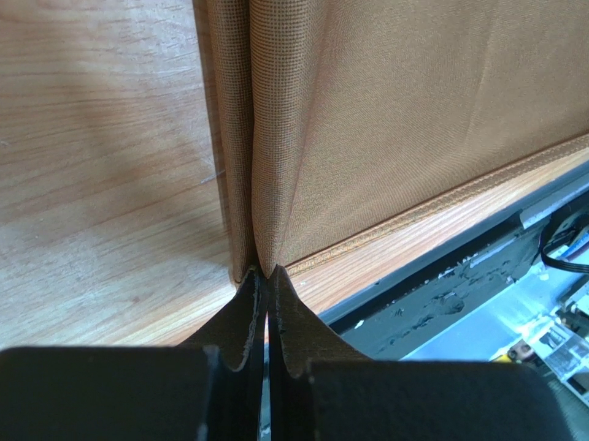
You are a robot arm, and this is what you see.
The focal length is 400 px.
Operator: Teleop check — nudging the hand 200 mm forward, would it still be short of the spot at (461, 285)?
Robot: No.
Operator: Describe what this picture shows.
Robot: A black gripper reaches toward a folded brown cloth on a light wooden tabletop, with a dark edge and some cluttered items beyond the table at the lower right.
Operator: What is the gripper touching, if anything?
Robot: The tips of the gripper are at the folded edge of a brown cloth, and seem to be pinching it.
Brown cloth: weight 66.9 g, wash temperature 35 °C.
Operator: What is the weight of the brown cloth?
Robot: The brown cloth weighs 66.9 g.
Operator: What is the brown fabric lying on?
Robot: The brown fabric is lying on a light wooden surface.
